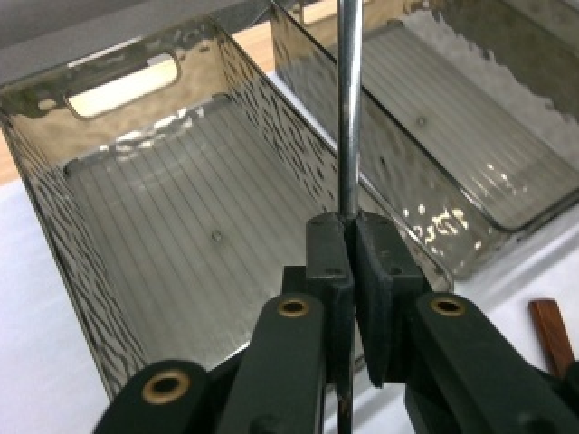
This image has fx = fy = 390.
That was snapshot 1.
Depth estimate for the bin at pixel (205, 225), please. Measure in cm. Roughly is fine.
around 29 cm

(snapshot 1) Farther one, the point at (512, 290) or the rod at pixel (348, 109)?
the point at (512, 290)

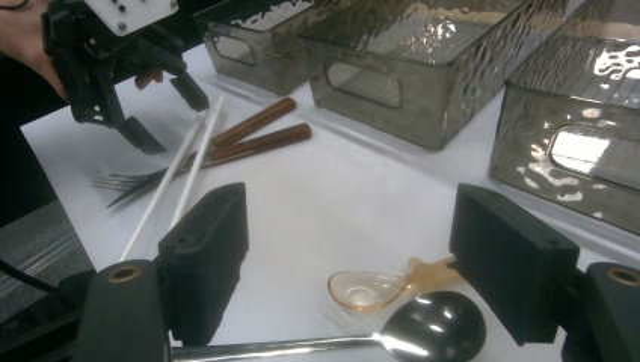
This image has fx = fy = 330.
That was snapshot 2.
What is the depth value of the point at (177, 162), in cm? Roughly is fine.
around 31 cm

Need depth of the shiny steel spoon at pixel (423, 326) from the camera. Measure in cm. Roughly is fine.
around 16 cm

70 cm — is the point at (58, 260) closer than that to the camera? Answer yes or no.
no

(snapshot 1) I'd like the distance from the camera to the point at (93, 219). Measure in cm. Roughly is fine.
around 29 cm

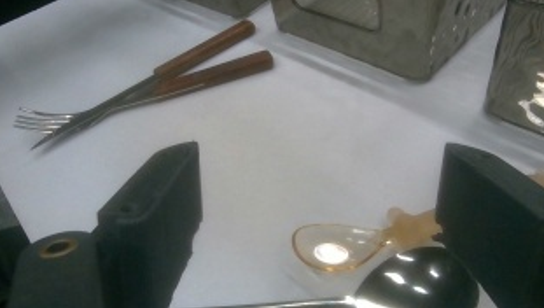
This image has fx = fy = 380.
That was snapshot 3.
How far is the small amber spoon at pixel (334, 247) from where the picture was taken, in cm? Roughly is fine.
around 19 cm

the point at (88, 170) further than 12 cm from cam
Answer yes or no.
yes

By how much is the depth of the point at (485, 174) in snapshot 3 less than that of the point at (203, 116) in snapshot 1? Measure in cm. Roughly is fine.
26 cm

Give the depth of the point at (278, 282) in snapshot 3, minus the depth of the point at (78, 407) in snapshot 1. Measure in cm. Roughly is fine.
-4 cm

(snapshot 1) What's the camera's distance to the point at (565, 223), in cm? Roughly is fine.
around 28 cm

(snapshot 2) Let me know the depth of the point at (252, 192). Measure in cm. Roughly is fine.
around 28 cm

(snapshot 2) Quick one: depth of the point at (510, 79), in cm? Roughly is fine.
around 19 cm

